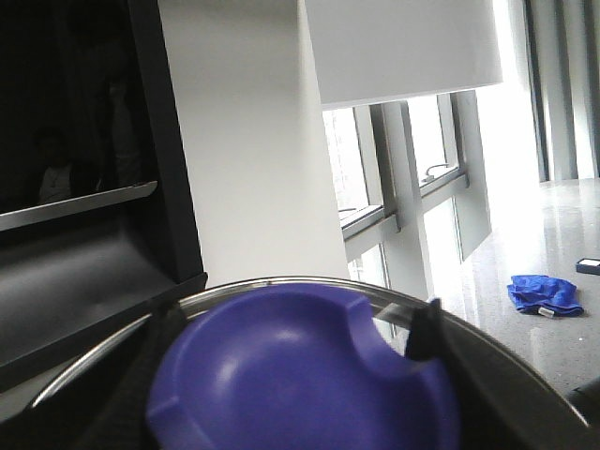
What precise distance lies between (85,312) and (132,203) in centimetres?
11.0

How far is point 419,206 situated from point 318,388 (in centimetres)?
167.8

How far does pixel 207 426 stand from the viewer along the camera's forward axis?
7.9 cm

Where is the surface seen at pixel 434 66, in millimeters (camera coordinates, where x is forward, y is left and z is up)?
(1469, -425, 439)

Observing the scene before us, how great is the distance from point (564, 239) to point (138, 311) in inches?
53.18

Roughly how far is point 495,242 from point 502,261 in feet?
0.66

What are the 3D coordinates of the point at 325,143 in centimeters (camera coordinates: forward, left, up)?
(77.2, -4.2, 10.2)

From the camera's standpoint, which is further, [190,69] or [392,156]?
[392,156]

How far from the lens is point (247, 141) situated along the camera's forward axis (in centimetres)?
62.3

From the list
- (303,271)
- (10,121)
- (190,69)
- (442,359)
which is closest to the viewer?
(442,359)

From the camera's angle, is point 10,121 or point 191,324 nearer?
point 191,324

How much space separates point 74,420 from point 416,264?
68.63 inches

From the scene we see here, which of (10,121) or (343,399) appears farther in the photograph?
(10,121)

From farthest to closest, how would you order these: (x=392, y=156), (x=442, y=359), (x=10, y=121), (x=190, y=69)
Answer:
1. (x=392, y=156)
2. (x=190, y=69)
3. (x=10, y=121)
4. (x=442, y=359)

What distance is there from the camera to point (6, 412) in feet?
1.28

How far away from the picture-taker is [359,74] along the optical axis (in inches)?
42.78

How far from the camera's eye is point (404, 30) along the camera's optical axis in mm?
1283

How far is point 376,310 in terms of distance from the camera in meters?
0.16

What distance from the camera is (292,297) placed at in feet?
0.32

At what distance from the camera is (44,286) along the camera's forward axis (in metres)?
0.38

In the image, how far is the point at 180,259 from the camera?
0.45 m

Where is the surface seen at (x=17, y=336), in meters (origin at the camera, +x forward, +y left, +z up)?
(0.353, 0.216, -0.100)

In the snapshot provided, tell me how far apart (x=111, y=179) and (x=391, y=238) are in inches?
56.42
